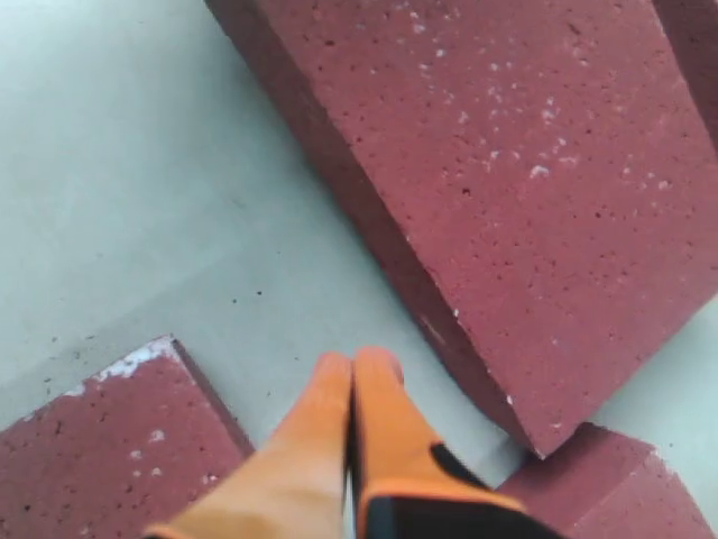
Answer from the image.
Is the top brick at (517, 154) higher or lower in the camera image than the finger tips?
Higher
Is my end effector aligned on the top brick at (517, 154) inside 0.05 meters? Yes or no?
No
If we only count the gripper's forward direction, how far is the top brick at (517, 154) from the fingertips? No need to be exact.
3 inches
